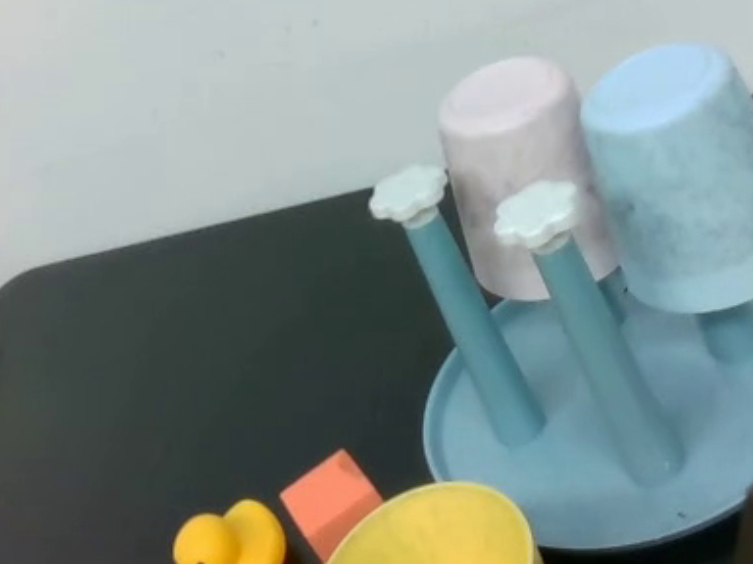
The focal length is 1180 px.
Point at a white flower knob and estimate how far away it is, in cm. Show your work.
Position in the image: (544, 212)
Edge pixels: (499, 238), (577, 192)
Apparent size = sqrt((577 - 499)^2 + (238 - 192)^2) = 91 px
True size ≈ 2.7 cm
Distance from the camera = focal length * true size / apparent size = 1180 * 2.7 / 91 = 35.0 cm
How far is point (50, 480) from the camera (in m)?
0.623
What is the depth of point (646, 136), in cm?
36.9
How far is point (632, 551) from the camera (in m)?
0.399
